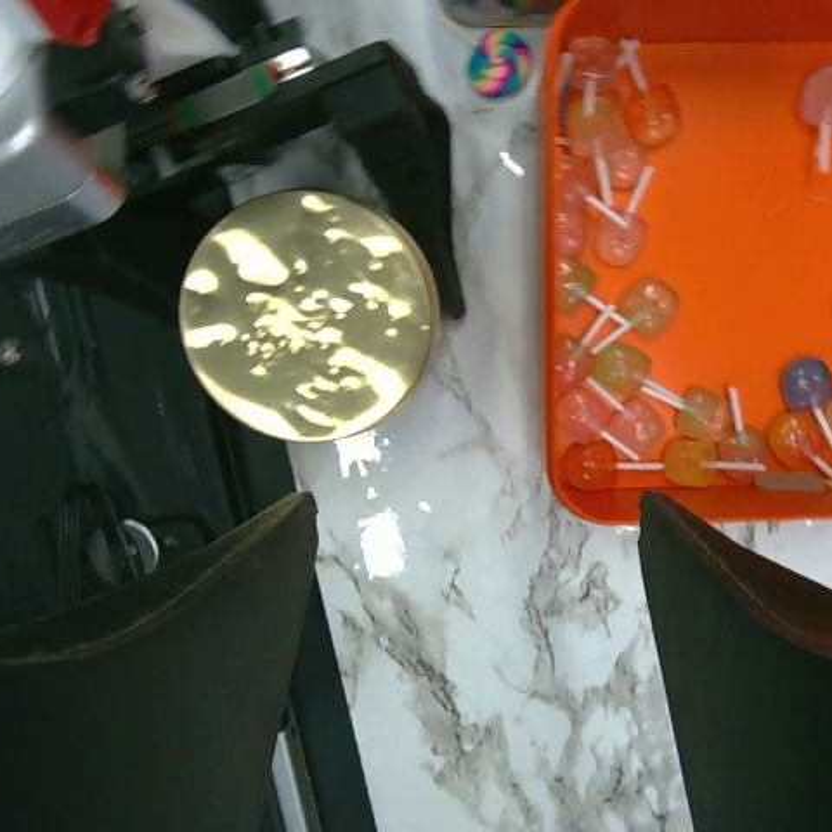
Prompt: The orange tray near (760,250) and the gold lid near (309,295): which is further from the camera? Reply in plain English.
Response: Out of the orange tray near (760,250) and the gold lid near (309,295), the one further from the camera is the orange tray.

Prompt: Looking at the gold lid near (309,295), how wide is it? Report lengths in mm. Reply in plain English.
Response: The span of the gold lid near (309,295) from edge to edge is 82mm.

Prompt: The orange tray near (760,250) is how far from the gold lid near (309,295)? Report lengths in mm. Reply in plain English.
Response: The gold lid near (309,295) and the orange tray near (760,250) sit about 185mm from each other.

